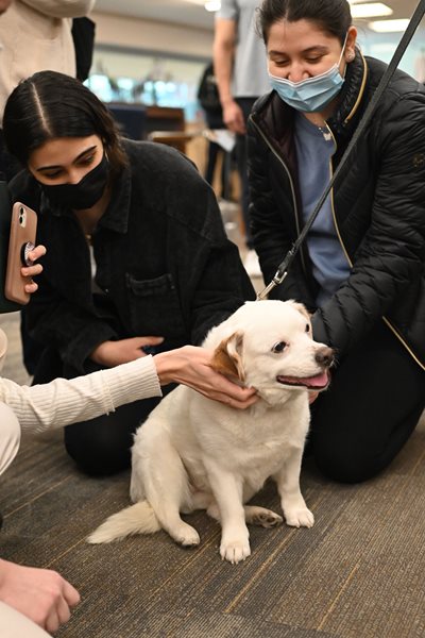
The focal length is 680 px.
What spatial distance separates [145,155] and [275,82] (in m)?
0.41

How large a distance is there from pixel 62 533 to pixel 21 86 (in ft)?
3.40

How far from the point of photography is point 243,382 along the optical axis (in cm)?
140

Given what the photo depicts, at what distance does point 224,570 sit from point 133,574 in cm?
19

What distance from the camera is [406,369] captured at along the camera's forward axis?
71.4 inches

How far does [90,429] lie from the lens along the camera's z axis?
1.88 metres

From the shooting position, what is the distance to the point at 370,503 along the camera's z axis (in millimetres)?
1647

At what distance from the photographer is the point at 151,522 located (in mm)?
1544

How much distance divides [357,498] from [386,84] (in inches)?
38.3

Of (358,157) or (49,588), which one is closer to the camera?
(49,588)

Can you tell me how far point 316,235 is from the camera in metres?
1.91

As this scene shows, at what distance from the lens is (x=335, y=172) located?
1604 millimetres

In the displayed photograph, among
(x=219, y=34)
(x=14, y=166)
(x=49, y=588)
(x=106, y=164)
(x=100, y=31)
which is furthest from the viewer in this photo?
(x=100, y=31)

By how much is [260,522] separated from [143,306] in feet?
2.15

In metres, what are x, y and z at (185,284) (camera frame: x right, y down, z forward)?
(-0.07, -0.09, 1.83)

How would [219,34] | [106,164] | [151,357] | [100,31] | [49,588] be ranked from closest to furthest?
[49,588] < [151,357] < [106,164] < [219,34] < [100,31]

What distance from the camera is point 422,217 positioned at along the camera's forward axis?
1.65 m

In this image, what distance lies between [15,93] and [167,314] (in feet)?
2.21

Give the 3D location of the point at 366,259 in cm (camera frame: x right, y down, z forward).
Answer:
(38, -15, 168)

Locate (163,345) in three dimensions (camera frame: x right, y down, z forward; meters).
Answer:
(-0.14, 0.07, 1.92)

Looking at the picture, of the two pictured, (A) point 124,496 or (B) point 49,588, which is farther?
(A) point 124,496

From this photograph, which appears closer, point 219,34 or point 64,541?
point 64,541

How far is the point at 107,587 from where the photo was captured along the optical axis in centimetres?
137
